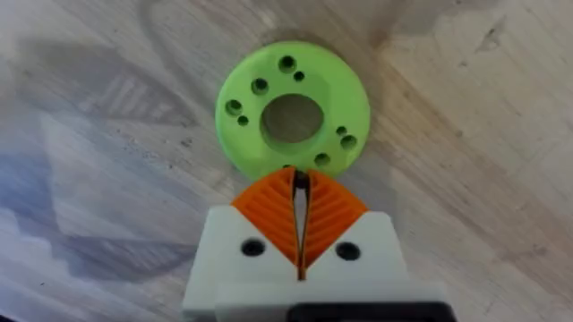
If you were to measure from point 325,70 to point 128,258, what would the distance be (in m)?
0.206

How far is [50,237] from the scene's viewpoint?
0.793ft

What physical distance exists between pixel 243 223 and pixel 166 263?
143mm

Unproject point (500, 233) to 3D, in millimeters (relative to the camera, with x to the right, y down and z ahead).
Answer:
(161, 59, 250)

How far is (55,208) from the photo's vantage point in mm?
230

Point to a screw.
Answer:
(301,182)

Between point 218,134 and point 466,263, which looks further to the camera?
point 466,263

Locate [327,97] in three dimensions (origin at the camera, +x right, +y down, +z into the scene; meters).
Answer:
(0.021, -0.033, 0.183)

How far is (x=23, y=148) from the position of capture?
20.8 centimetres

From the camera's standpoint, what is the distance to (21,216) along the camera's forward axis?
23.2 centimetres

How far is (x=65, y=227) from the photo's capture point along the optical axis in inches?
9.37

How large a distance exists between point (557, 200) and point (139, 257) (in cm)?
31.4

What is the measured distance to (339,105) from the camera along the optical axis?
18.4 cm

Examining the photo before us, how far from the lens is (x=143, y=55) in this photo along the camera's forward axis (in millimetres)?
183

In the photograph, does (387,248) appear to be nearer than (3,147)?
Yes

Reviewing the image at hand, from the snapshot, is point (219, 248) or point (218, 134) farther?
point (218, 134)

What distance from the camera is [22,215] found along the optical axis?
23.2 centimetres

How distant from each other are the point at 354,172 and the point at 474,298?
0.570 ft

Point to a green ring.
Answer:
[293,109]
